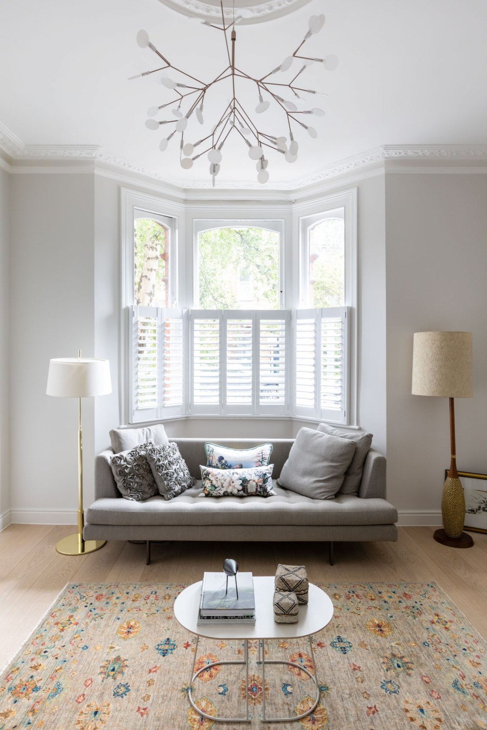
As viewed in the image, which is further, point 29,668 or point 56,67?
point 56,67

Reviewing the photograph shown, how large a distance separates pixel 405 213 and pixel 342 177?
0.68 m

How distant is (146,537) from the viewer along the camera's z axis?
3125 millimetres

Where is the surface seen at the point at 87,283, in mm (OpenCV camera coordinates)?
(-1287, -674, 3850)

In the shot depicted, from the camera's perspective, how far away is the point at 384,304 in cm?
384

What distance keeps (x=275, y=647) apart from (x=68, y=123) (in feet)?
11.7

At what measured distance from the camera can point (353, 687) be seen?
6.75ft

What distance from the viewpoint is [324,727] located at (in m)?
1.85

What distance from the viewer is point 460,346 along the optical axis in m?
3.49

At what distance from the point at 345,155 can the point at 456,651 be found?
3532 millimetres

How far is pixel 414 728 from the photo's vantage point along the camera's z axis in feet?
6.03

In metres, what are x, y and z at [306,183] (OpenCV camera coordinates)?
(0.59, -1.70, 4.37)

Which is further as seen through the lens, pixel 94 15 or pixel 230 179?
pixel 230 179

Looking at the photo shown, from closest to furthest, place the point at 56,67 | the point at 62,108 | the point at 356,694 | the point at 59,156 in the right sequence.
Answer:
the point at 356,694 < the point at 56,67 < the point at 62,108 < the point at 59,156

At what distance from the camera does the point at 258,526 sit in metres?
3.12

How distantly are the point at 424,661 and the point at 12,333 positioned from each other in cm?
365

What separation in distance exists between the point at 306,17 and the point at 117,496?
312cm

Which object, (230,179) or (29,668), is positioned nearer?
(29,668)

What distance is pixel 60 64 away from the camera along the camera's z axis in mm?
2598

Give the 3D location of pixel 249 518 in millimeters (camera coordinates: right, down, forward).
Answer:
(40, 1026, 3107)

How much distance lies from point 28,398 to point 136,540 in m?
1.59

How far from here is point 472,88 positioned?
285cm

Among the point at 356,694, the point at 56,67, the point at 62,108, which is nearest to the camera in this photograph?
the point at 356,694
